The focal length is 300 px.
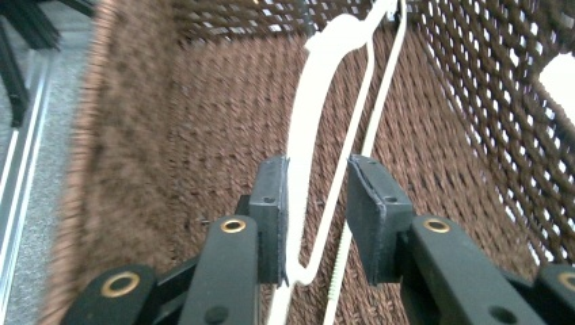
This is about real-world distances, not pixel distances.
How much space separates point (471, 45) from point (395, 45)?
72mm

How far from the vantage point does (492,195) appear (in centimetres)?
23.4

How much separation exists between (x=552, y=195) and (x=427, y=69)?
6.04 inches

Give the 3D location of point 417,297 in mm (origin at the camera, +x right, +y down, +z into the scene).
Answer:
(30, 32, 68)

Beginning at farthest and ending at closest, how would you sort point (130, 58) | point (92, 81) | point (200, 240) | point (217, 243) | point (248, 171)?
point (248, 171) > point (200, 240) > point (130, 58) > point (92, 81) > point (217, 243)

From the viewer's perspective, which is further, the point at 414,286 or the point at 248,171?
the point at 248,171

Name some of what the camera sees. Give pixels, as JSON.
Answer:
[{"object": "white hanger", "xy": [319, 127]}]

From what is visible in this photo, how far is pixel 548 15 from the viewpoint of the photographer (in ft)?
0.625

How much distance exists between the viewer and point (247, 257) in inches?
2.40

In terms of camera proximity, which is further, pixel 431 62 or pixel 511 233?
pixel 431 62

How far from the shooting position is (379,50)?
298 mm

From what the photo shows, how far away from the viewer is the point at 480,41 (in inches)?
9.56

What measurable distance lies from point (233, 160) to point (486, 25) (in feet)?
0.755

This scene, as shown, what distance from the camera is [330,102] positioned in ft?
0.866

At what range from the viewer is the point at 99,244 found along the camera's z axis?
10.8cm

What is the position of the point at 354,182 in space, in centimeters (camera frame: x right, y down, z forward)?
(2.1, 0.6, 9.4)

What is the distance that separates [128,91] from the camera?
0.469 feet

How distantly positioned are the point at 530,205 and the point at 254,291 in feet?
0.805
